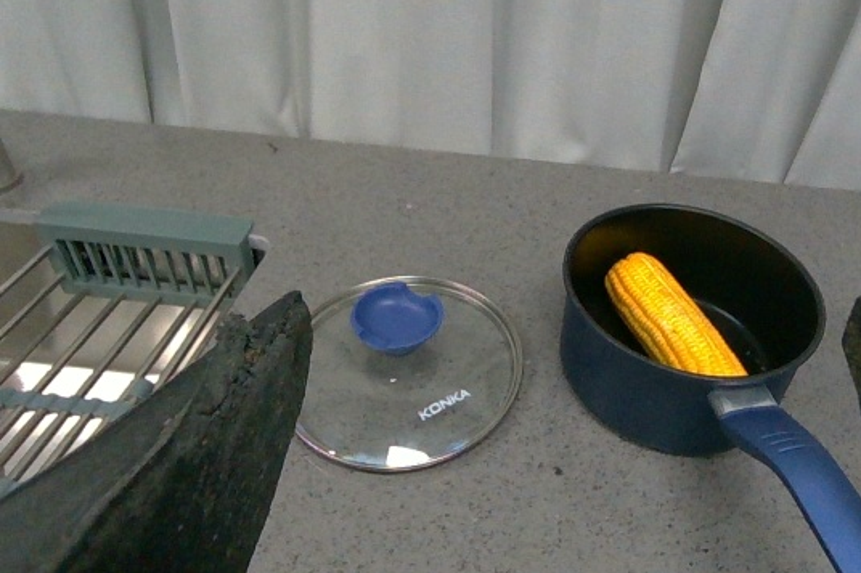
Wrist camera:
If the hand keeps moving straight where it points, how far until the fingertips are level with the lid at (376, 377)? Roughly is fine. 25 cm
Along the gripper's own up/down axis, how far is the lid at (376, 377) from the gripper's pointing line? Roughly is fine. down 27 cm
Estimate how far the lid at (376, 377) sits to the left or right of the gripper tips. Roughly is fine. left 11 cm
